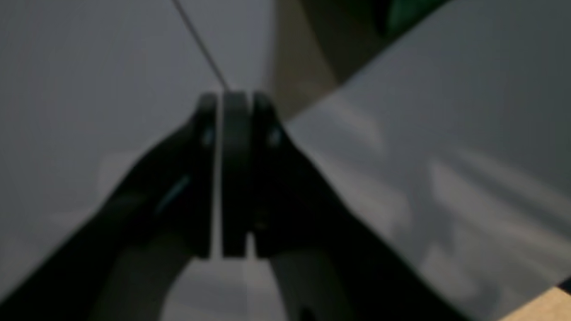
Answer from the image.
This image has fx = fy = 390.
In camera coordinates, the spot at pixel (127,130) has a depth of 14 centimetres.
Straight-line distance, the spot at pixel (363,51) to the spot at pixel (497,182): 8 centimetres.
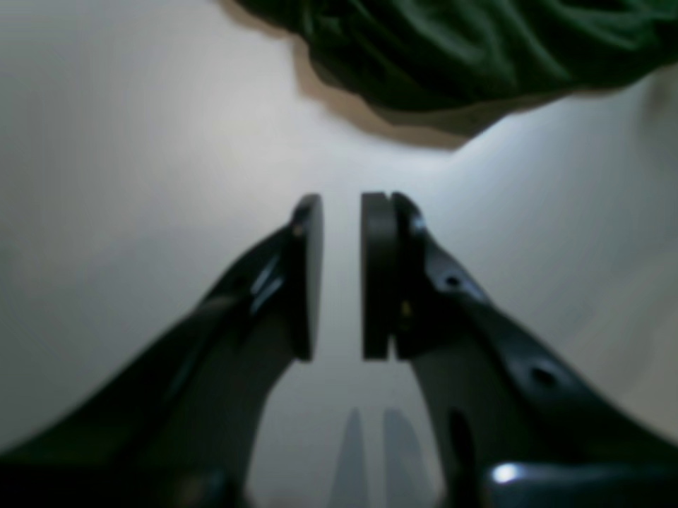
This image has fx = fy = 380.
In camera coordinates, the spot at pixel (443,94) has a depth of 20 centimetres.
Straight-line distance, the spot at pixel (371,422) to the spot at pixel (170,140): 17 centimetres.
